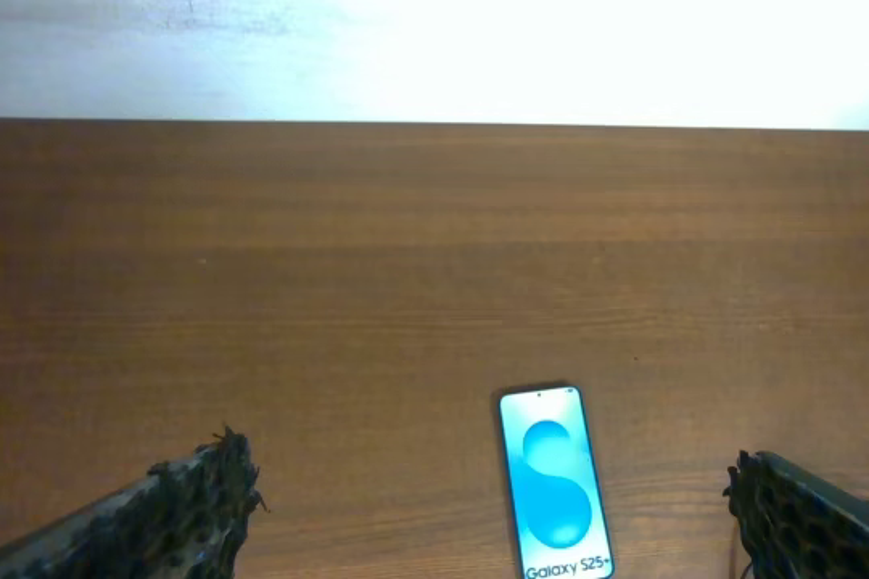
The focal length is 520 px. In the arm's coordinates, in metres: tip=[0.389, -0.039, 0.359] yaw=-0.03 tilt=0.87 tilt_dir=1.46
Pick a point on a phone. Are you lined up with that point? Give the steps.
Phone: pixel (554, 481)
Going straight down, the gripper lands at: (454, 509)
Offset right in the image ≈ 0.084 m
Offset up in the image ≈ 0.023 m
Image right, in the arm's axes = (cos(yaw), sin(yaw)) = (cos(-0.03), sin(-0.03)) = (1.000, -0.030)
Image up, in the arm's axes = (-sin(yaw), cos(yaw)) = (0.030, 1.000)
Move = offset right · image right + offset up · image up = 0.084 · (1.000, -0.030) + 0.023 · (0.030, 1.000) = (0.085, 0.020) m
New position = tip + move = (0.389, -0.039) + (0.085, 0.020) = (0.474, -0.019) m
Length of the move = √(0.085² + 0.020²) = 0.087 m
Lined up (within 0.02 m)? 0.087 ≥ 0.02, so no
